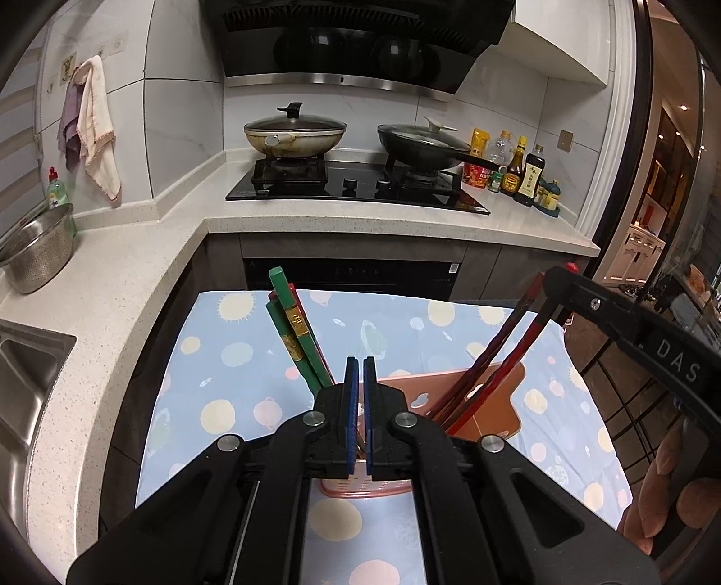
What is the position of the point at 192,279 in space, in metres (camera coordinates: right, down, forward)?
(-0.352, -0.027, 0.503)

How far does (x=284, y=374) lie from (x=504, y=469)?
32.5 centimetres

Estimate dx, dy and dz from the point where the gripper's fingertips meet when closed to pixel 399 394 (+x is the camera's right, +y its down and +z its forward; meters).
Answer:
(0.014, 0.002, -0.035)

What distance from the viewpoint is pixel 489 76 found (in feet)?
2.79

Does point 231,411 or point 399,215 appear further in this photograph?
point 399,215

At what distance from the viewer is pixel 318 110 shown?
915mm

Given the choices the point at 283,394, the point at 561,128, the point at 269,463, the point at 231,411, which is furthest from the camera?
the point at 561,128

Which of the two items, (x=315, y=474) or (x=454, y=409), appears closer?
(x=315, y=474)

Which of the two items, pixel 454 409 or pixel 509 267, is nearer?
pixel 454 409

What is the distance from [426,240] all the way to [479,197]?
406mm

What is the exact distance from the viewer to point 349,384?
0.332 ft

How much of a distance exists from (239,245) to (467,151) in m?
0.72

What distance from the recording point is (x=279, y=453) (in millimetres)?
63

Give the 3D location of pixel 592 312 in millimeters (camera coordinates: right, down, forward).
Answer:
(111, 10, 98)

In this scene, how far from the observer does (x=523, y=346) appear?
15.7 centimetres

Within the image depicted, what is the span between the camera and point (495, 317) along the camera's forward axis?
477 millimetres

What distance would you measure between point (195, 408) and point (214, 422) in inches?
1.34

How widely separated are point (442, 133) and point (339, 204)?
455mm

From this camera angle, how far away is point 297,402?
0.32 m

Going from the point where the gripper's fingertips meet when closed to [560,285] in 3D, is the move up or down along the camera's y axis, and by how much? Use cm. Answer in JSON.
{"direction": "up", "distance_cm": 3.8}

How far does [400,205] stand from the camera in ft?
2.32

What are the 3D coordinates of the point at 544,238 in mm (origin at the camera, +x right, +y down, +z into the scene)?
(571, -168, 717)

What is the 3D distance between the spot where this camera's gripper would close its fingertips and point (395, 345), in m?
0.29

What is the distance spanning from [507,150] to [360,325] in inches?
43.42

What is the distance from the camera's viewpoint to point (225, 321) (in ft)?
1.30

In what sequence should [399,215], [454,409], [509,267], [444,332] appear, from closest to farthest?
[454,409] → [444,332] → [399,215] → [509,267]

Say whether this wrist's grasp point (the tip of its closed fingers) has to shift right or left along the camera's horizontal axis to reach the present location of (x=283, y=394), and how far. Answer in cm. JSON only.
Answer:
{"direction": "left", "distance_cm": 9.6}
